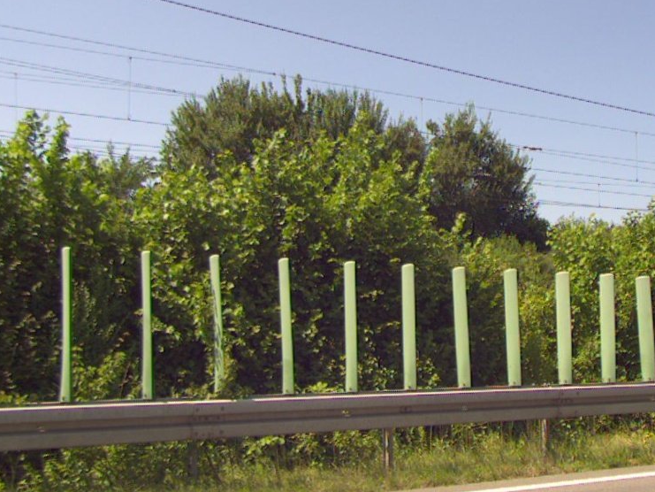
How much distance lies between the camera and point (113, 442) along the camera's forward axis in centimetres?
745

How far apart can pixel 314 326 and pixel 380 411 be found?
3271 millimetres

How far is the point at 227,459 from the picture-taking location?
7.86 metres

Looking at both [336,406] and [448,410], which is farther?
[448,410]

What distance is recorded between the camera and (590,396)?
30.5ft

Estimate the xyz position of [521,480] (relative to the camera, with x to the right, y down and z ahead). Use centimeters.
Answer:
(168, 195, 738)

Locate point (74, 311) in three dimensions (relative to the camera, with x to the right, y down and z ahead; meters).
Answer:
(-2.81, 0.70, 9.79)

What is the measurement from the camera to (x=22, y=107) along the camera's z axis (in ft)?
34.3

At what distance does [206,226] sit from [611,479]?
592 cm

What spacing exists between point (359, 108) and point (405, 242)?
203cm

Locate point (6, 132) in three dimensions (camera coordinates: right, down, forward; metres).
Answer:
(-3.92, -1.32, 10.91)

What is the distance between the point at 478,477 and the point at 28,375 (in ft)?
15.6

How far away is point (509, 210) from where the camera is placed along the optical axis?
5351 cm

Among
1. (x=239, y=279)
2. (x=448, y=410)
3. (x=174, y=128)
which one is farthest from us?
(x=174, y=128)

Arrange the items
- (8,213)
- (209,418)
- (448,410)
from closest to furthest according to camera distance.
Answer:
(209,418) < (448,410) < (8,213)

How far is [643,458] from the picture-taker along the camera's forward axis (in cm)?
855

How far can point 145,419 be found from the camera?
7008mm

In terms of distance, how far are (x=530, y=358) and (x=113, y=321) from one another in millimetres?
6434

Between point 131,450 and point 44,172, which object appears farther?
point 44,172

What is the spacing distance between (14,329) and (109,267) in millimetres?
1319

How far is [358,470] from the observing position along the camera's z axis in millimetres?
7741

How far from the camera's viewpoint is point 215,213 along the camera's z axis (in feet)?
41.3

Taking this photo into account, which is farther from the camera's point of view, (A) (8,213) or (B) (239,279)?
(B) (239,279)
